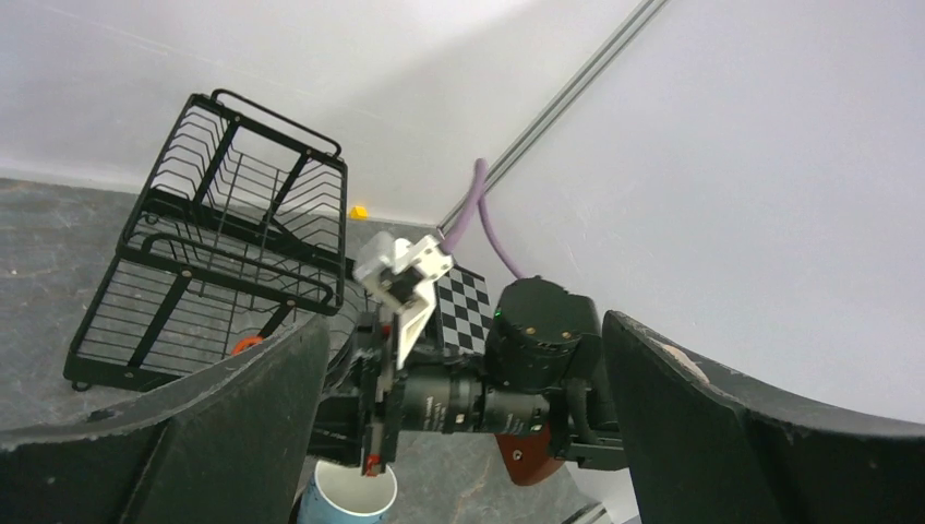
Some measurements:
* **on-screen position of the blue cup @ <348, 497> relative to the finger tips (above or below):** Below
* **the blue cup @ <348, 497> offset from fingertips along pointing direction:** 1.5 inches
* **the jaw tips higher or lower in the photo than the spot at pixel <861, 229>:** Lower
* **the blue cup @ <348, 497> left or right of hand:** Left
